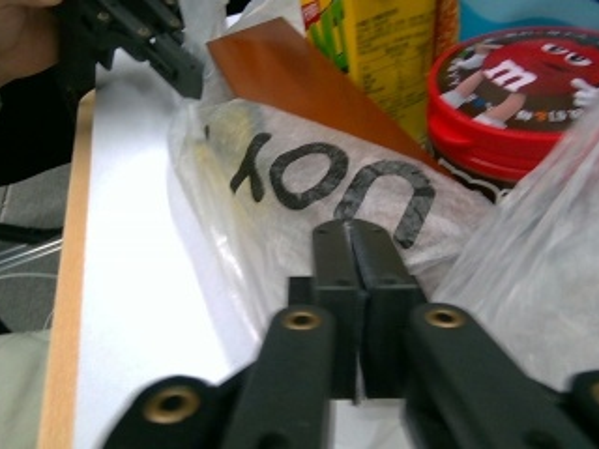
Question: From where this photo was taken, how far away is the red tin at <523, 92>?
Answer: 11.2 cm

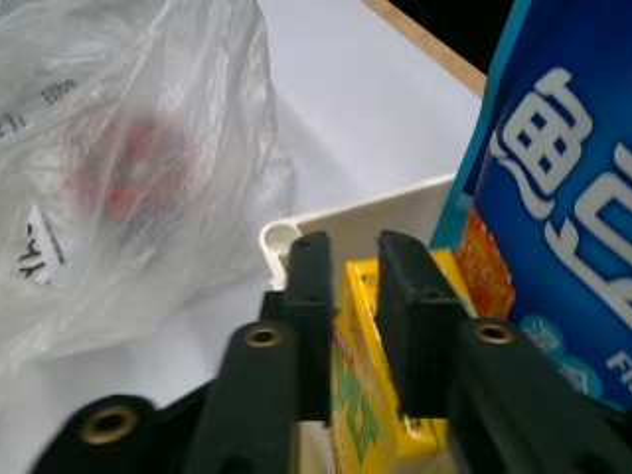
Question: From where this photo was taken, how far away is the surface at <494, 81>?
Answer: 16.3 cm

